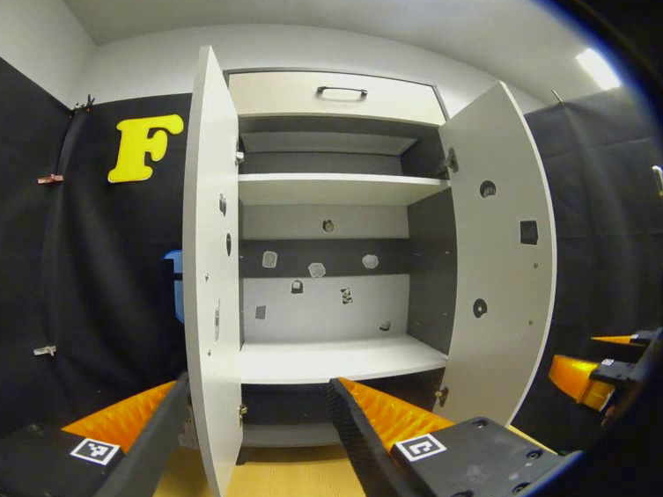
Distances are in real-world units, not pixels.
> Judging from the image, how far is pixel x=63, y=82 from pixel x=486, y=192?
I get 64.2 inches.
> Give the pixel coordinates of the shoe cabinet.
x=339, y=222
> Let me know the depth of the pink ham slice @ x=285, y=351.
I'd need a view that shows the pink ham slice, and this one doesn't.
